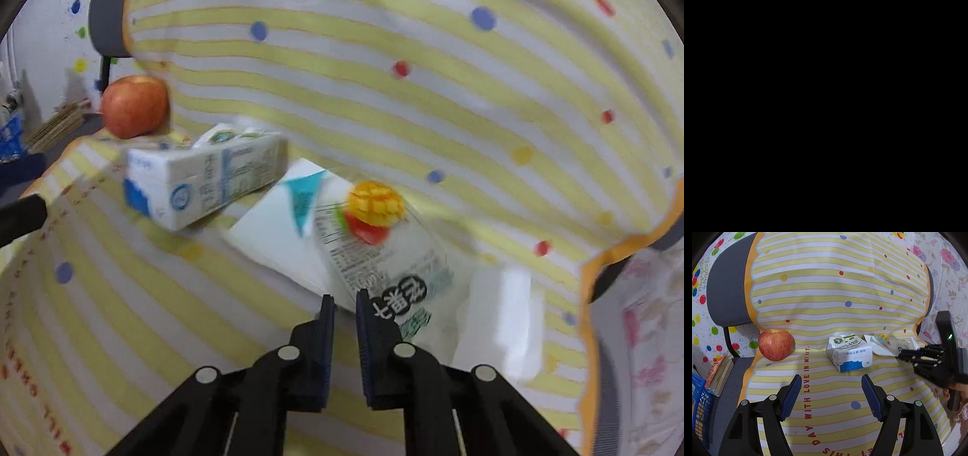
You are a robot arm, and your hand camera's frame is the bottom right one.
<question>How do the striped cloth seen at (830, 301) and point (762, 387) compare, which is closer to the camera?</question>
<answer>Point (762, 387)</answer>
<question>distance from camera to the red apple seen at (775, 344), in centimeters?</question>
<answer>Approx. 18.9 centimeters</answer>
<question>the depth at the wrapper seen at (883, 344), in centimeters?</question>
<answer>Approx. 26.1 centimeters</answer>
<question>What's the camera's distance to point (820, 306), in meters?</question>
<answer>Approx. 0.205 meters</answer>
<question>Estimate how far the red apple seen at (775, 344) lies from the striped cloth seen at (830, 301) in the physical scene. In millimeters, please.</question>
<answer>Approx. 140 millimeters</answer>
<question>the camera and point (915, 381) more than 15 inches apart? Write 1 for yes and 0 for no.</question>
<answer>0</answer>
